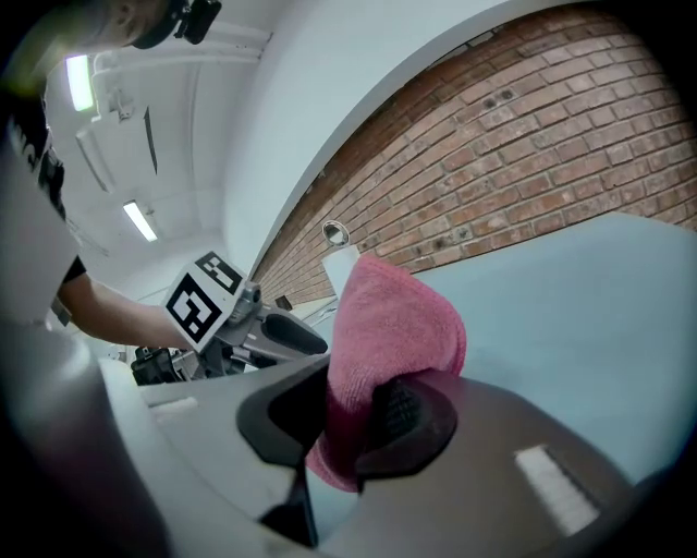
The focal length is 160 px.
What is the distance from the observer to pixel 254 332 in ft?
0.515

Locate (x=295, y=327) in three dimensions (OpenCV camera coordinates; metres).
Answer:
(-0.081, 0.077, 0.232)

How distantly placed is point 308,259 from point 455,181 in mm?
1001

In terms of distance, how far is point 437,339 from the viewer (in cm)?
8.3

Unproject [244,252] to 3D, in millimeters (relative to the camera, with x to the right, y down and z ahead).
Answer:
(-1442, -316, 2015)

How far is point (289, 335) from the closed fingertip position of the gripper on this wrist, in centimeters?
15.6

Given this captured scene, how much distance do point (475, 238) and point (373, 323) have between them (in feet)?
1.839

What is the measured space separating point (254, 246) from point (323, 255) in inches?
41.08

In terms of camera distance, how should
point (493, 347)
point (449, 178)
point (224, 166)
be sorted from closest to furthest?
1. point (493, 347)
2. point (449, 178)
3. point (224, 166)

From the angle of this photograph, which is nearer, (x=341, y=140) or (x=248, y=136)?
(x=341, y=140)

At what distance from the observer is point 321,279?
45.15 inches

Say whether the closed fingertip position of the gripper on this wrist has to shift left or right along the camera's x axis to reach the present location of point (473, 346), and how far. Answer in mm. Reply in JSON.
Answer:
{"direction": "right", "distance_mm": 157}

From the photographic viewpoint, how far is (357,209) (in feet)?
2.447

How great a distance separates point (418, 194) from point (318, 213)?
596mm

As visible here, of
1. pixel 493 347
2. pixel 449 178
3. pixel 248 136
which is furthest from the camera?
pixel 248 136

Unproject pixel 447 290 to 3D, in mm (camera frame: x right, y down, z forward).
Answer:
(228, 35, 357)

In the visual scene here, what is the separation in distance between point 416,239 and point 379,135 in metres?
0.447

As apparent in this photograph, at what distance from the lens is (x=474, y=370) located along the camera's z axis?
0.134 m

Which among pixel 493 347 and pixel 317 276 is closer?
pixel 493 347

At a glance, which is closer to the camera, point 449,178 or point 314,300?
point 449,178

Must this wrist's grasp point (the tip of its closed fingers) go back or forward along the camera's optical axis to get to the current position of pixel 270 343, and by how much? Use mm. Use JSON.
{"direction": "forward", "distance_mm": 50}

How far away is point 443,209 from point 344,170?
0.490 meters

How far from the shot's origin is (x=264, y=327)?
0.578ft

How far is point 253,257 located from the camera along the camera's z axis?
1.767 m

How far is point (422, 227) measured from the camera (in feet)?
1.882

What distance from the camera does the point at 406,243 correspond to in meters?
0.639

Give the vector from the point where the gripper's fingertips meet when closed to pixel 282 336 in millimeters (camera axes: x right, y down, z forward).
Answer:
(-95, 39, 124)
